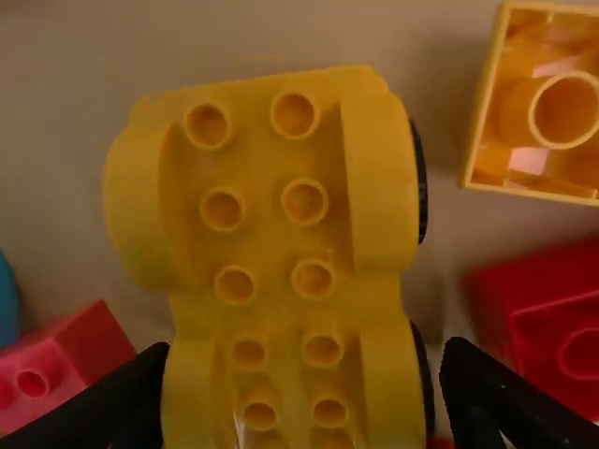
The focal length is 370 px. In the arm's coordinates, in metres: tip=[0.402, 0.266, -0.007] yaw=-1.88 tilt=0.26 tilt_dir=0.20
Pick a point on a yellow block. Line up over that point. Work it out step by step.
Yellow block: at (561, 108)
Spot straight below the gripper: (309, 360)
Offset right in the picture ≈ 0.049 m
Offset up in the picture ≈ 0.061 m
Picture right, in the arm's axes = (cos(yaw), sin(yaw)) = (cos(-1.88), sin(-1.88)) = (-0.304, -0.953)
Picture up, in the arm's axes = (-sin(yaw), cos(yaw)) = (0.953, -0.304)
Move = offset right × picture right + offset up × picture up = 0.049 × (-0.304, -0.953) + 0.061 × (0.953, -0.304) = (0.043, -0.065) m
Goal = tip + move = (0.402, 0.266) + (0.043, -0.065) = (0.445, 0.201) m
Length of the move = √(0.043² + (-0.065)²) = 0.078 m
Lined up before the move (within 0.02 m)? 0.078 ≥ 0.02, so no
